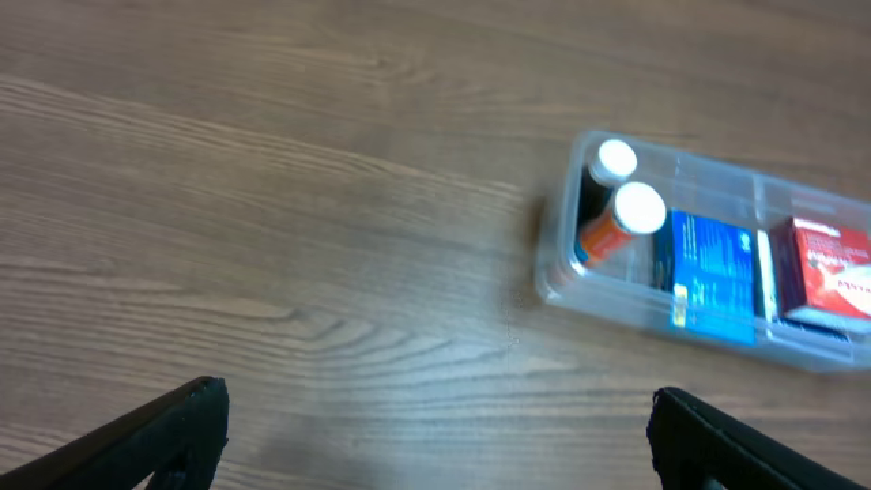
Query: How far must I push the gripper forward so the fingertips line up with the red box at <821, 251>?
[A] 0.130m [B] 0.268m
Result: B
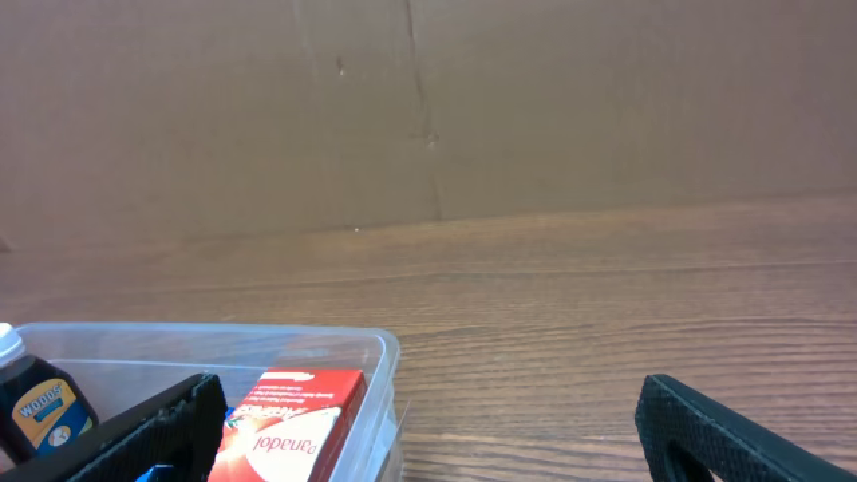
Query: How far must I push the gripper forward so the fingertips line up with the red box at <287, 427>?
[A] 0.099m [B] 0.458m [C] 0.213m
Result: A
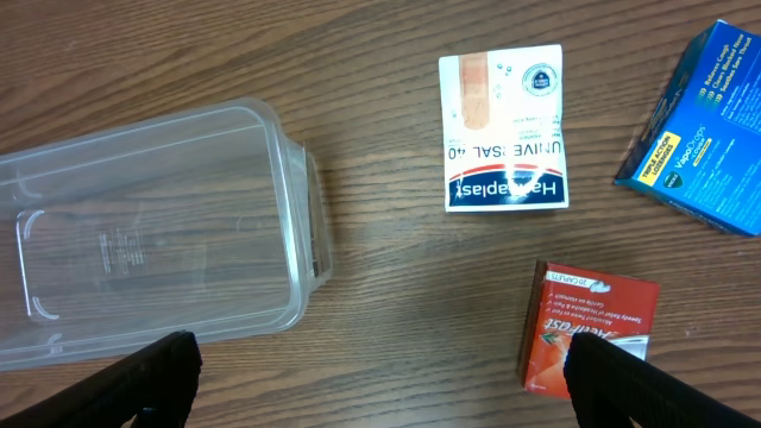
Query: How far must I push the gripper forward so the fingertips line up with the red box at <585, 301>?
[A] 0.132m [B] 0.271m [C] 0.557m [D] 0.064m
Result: A
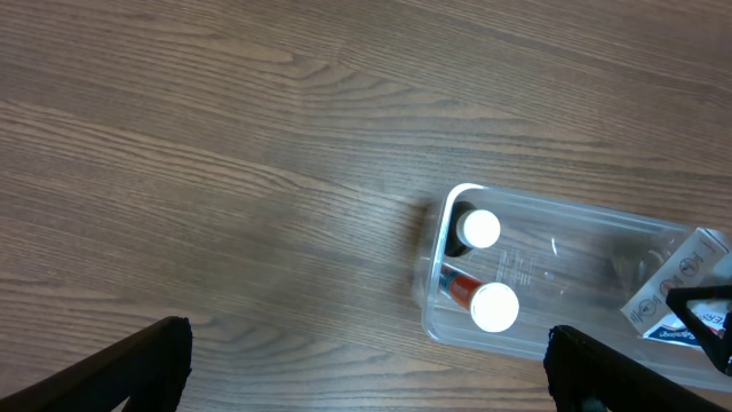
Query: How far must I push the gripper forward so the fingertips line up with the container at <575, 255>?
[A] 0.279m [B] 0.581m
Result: A
